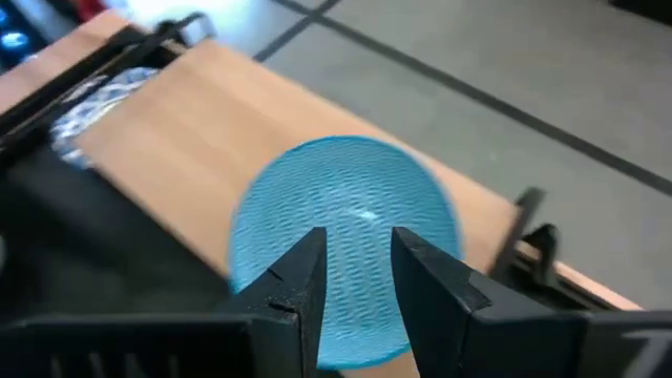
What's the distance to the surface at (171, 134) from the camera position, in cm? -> 34.3
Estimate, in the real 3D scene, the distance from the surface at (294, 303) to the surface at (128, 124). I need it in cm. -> 36.8
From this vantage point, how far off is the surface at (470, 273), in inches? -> 2.9
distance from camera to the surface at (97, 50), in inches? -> 24.0
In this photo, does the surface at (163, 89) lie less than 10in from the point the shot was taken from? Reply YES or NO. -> NO
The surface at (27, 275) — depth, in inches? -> 17.2
